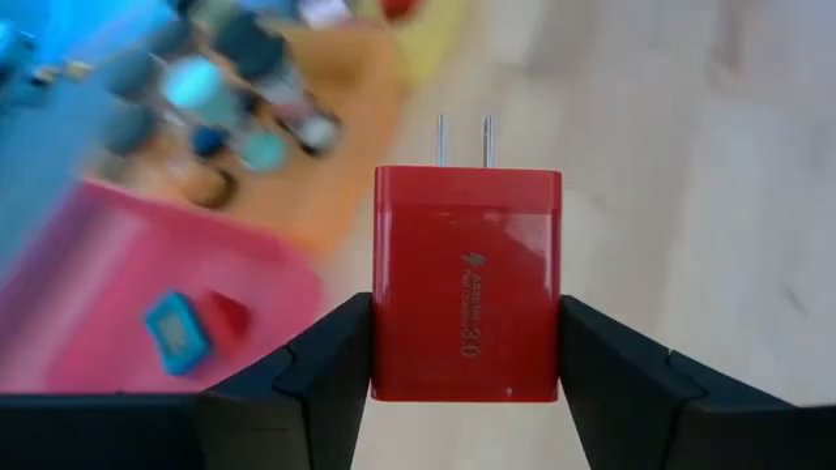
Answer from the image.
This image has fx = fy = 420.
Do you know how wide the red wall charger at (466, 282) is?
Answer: 4.3 centimeters
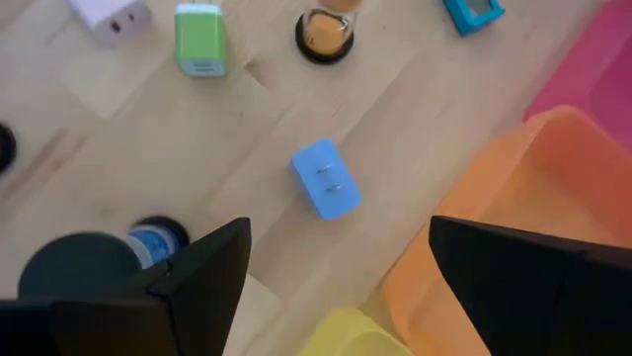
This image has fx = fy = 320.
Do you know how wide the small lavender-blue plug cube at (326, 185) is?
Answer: 3.0 centimeters
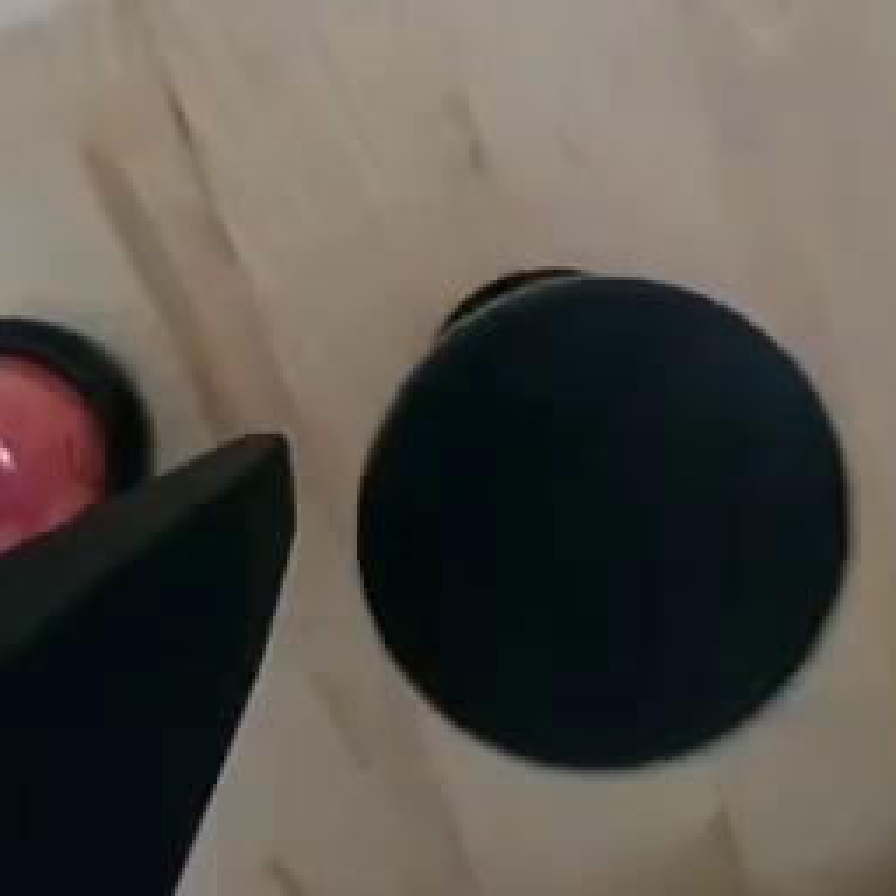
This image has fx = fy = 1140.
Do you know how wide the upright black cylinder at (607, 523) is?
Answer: 4.2 centimeters
